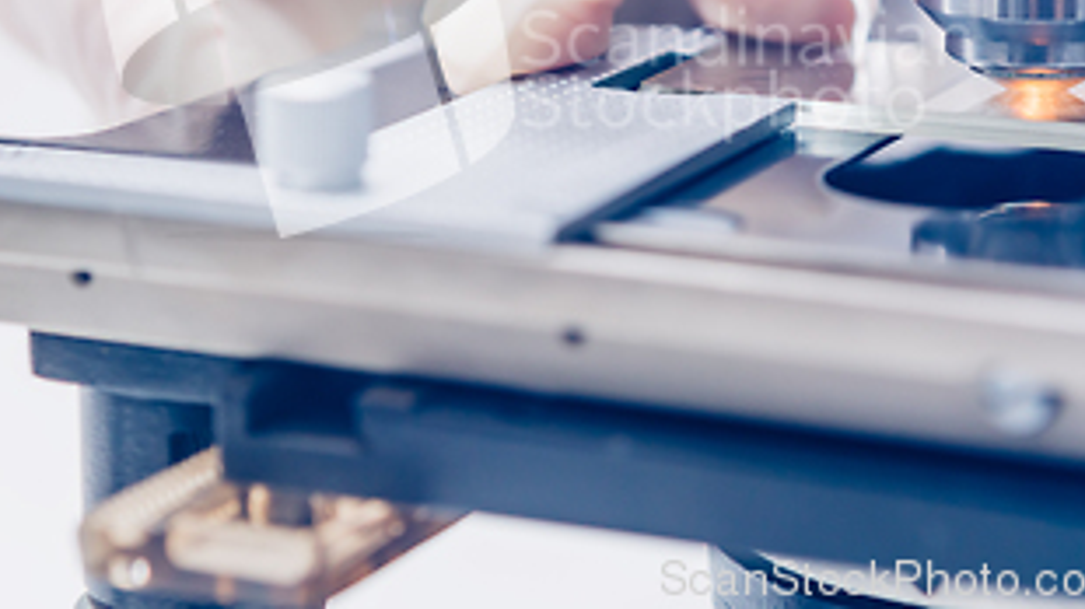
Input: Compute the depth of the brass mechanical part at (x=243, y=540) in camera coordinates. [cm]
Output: ~23.5 centimeters
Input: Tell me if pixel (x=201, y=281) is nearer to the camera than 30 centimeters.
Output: yes
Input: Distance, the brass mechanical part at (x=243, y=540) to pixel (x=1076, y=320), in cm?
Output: ~7.1 centimeters
